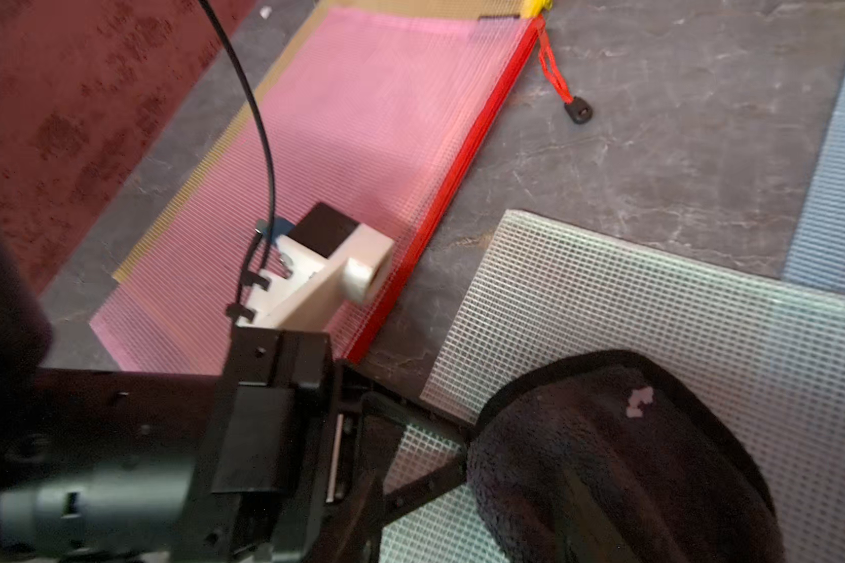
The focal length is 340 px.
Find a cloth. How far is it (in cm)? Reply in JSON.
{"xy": [618, 474], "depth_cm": 13.9}
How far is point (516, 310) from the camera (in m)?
0.187
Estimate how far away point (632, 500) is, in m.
0.134
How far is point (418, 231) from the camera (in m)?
0.211
